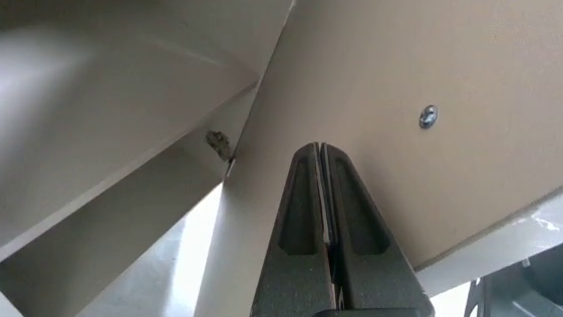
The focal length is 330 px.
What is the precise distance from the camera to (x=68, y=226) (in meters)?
0.566

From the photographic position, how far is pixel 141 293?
661 millimetres

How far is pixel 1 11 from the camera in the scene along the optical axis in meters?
0.415

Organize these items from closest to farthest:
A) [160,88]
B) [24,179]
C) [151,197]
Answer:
[24,179], [160,88], [151,197]

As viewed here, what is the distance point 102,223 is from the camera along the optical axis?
0.597m

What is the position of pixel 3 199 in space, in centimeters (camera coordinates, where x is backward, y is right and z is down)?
(-30.7, -25.4, 3.7)

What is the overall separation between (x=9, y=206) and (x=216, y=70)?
33.1 cm

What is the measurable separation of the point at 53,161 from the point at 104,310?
402 mm

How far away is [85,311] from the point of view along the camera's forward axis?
0.601 meters

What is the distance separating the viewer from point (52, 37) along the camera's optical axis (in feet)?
1.418

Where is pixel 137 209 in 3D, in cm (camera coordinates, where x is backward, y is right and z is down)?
(-64.0, -27.6, 9.8)

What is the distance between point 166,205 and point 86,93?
0.311 metres

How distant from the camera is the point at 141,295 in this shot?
0.659 m

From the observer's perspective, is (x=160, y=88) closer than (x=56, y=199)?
No

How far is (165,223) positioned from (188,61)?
31.5 cm

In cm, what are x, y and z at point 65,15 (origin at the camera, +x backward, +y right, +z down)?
(-46.1, -29.1, -19.3)

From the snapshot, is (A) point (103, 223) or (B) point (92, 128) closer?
(B) point (92, 128)

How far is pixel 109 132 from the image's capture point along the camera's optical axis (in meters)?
0.397

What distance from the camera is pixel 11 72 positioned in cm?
38.0

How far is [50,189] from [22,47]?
19.3cm

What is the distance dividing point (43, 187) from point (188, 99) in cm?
21.4

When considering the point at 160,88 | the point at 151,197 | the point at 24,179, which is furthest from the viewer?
the point at 151,197

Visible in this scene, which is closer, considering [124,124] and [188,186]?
[124,124]
